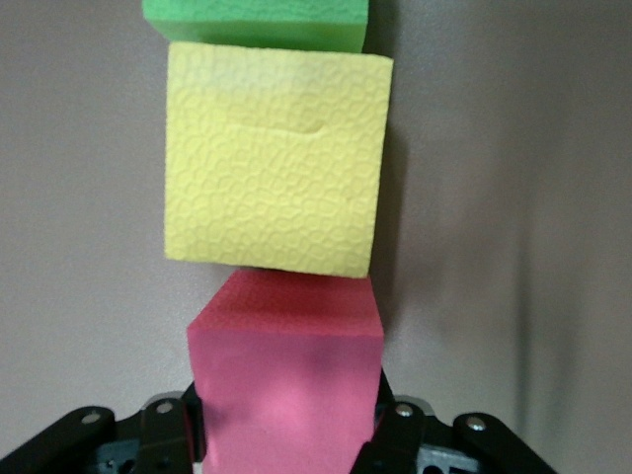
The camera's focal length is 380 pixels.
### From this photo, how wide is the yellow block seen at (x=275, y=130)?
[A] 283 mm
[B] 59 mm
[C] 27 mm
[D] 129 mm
B

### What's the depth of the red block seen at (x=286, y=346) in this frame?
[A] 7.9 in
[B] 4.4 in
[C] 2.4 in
B

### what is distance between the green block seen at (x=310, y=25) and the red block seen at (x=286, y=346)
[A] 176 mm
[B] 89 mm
B

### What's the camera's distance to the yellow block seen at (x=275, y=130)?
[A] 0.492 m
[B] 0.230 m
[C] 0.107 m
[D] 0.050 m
C

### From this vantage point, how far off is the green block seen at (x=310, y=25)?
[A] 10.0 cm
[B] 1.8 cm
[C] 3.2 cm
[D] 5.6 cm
A

